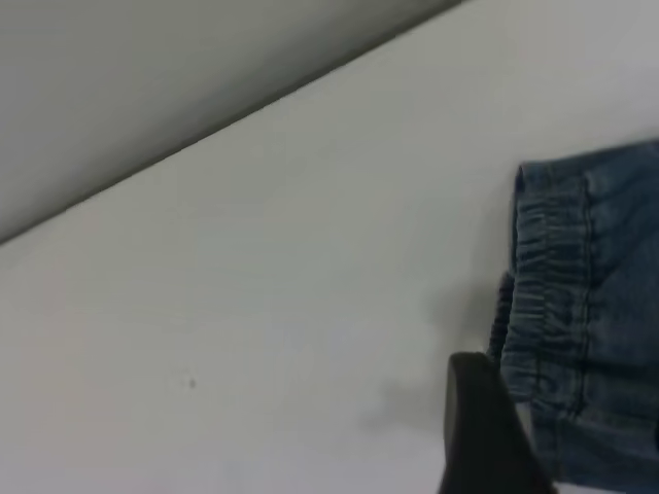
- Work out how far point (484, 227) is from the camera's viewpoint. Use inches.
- about 15.6 inches
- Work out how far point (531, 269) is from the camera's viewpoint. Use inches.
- about 14.0 inches
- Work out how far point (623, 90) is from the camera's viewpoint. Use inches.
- about 15.1 inches
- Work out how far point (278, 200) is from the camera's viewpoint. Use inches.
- about 17.8 inches
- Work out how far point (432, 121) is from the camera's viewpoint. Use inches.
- about 16.6 inches
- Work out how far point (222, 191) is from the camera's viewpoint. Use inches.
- about 18.4 inches
